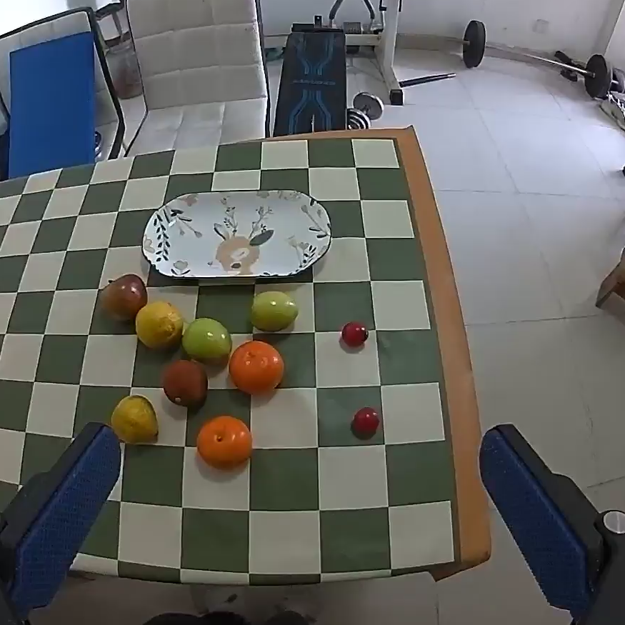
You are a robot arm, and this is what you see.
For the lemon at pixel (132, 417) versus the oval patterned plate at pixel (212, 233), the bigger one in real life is the oval patterned plate.
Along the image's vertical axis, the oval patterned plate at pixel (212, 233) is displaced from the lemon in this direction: up.
